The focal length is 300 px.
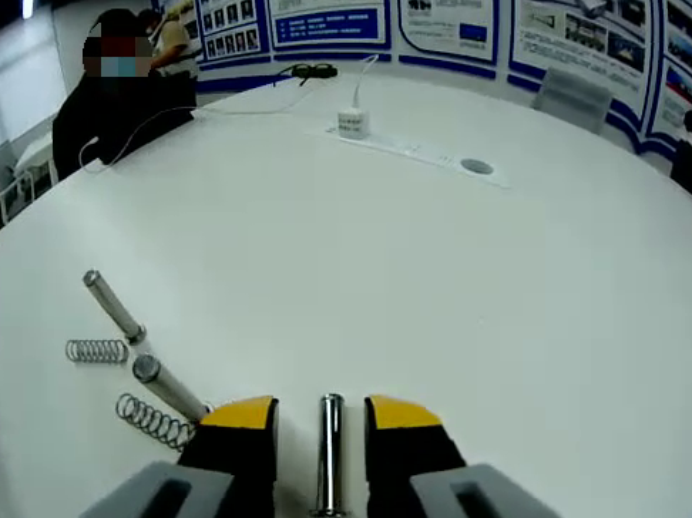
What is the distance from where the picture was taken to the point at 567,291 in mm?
182

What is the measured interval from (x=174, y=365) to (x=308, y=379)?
0.264ft

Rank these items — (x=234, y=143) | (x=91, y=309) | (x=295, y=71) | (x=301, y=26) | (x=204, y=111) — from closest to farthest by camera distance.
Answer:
1. (x=91, y=309)
2. (x=234, y=143)
3. (x=204, y=111)
4. (x=295, y=71)
5. (x=301, y=26)

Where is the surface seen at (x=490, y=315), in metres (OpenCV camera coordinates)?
(0.092, 0.035, 0.171)

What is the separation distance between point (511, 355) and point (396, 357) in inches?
2.75

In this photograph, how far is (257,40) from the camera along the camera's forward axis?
2.25 meters

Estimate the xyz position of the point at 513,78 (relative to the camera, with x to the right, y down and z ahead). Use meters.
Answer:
(1.083, -1.125, 1.425)

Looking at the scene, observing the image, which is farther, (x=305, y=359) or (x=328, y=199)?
(x=328, y=199)

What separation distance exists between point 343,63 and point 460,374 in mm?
2498

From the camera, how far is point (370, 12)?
1.61m

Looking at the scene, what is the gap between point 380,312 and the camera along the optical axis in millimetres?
177

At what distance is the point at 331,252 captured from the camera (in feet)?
0.71

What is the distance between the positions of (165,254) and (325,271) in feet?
0.46

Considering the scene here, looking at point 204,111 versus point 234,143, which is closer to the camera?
point 234,143

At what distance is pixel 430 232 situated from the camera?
23.2 cm

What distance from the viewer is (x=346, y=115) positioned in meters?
0.36

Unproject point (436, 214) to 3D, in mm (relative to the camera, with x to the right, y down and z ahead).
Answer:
(79, -39, 252)

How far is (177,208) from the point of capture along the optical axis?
0.27 m

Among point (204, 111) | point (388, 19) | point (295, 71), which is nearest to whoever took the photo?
point (204, 111)

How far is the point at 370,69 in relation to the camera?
1959 millimetres

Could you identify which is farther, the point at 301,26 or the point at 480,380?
the point at 301,26

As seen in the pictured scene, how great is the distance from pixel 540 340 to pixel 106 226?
1.365 feet

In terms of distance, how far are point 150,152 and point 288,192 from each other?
1.135 ft
